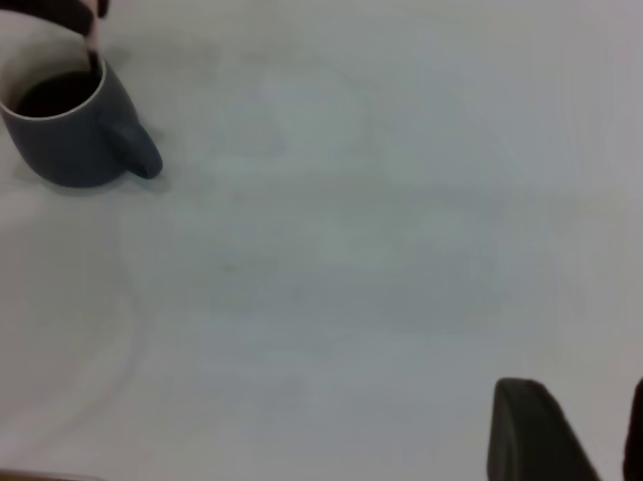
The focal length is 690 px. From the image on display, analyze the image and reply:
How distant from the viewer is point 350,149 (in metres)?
0.59

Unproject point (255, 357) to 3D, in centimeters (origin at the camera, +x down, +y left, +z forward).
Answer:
(8.4, 4.7, 49.3)

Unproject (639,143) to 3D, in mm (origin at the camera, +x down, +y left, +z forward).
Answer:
(-83, -271, 595)

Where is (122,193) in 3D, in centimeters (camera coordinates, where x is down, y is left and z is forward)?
(-3.8, 16.3, 56.2)

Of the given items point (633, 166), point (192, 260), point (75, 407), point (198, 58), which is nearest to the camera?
point (75, 407)

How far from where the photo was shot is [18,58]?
52.4cm

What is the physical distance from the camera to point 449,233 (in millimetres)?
548

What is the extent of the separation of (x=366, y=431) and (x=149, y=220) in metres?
0.24

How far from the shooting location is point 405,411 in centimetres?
47.5

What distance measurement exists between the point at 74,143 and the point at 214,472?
26.0 centimetres

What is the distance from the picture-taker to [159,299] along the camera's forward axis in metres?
0.51

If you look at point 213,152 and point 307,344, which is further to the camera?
point 213,152

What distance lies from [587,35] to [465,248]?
0.27 metres

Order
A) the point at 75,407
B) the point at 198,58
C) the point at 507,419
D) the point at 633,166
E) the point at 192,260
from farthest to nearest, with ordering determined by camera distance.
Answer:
the point at 198,58 > the point at 633,166 > the point at 192,260 > the point at 75,407 > the point at 507,419

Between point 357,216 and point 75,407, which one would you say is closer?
point 75,407

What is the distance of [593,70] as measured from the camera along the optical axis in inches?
25.07

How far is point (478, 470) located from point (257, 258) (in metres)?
0.22

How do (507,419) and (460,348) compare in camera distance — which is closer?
(507,419)

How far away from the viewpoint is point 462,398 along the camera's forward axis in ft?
1.58

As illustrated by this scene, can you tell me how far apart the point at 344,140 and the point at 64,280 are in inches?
9.99

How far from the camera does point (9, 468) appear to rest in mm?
452

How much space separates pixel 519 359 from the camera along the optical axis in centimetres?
49.6

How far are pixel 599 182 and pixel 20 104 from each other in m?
0.47
